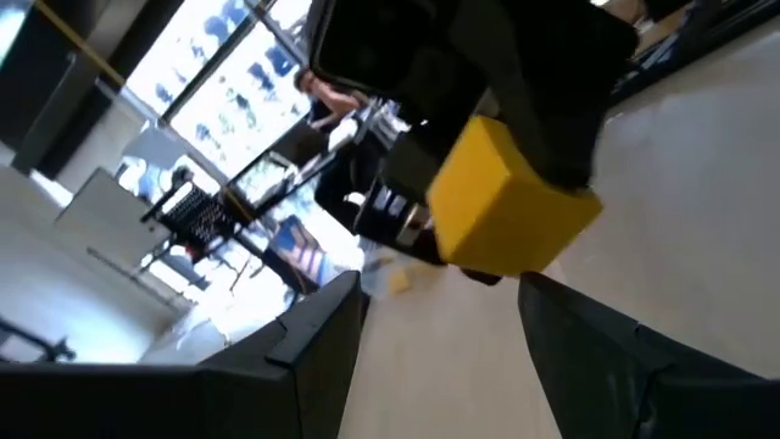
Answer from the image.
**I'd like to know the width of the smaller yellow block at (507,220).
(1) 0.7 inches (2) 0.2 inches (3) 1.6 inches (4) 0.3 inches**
3

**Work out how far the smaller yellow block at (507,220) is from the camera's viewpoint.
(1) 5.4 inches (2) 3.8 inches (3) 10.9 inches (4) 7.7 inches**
2

